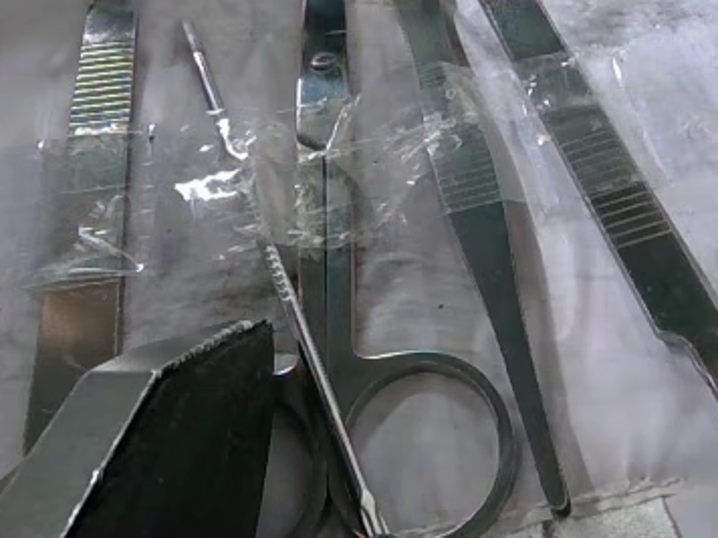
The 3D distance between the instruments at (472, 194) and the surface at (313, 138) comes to 3 cm.
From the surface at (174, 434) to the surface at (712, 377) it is 7 cm.
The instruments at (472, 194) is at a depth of 12 cm.
